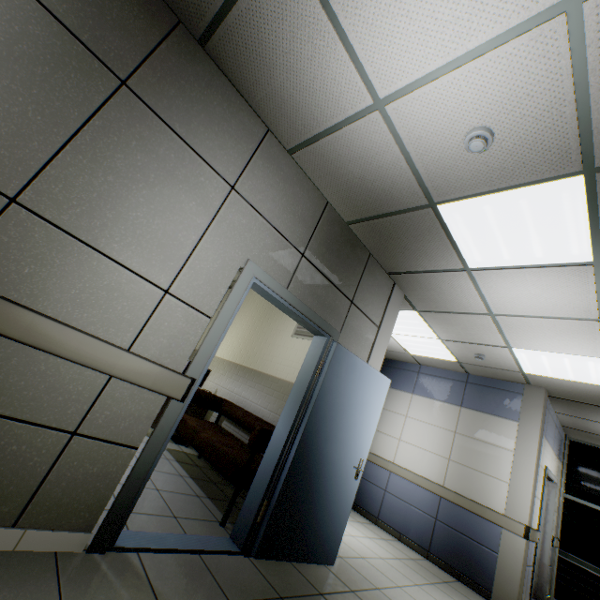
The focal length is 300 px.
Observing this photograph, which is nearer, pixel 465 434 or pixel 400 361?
pixel 465 434

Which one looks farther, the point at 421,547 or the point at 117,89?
the point at 421,547

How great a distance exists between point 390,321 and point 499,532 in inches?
151

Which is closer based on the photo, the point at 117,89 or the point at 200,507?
the point at 117,89

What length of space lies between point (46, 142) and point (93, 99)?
40cm

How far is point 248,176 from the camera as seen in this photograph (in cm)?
255

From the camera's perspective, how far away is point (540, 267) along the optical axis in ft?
9.20

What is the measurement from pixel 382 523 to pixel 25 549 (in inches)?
229

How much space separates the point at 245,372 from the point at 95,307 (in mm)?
3729

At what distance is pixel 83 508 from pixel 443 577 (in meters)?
5.17

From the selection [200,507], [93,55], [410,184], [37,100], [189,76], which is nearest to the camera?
[37,100]

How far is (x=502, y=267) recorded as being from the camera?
302 centimetres

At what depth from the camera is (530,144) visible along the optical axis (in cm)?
192

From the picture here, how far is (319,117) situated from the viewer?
2355 mm

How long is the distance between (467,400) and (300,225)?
16.8 ft

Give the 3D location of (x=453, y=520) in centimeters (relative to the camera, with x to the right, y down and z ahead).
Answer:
(258, 371, 504)

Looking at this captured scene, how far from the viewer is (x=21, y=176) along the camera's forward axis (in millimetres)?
1610

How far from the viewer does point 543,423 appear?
5.10 meters

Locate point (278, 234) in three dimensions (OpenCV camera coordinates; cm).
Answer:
(-20, -60, 278)

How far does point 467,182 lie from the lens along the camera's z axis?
2330mm

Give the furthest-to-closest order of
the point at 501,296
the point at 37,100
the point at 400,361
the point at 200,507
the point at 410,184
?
the point at 400,361 > the point at 501,296 > the point at 200,507 > the point at 410,184 > the point at 37,100

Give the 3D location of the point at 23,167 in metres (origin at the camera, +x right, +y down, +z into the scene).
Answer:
(-1.49, -0.72, 1.62)

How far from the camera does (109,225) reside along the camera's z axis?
1885 millimetres
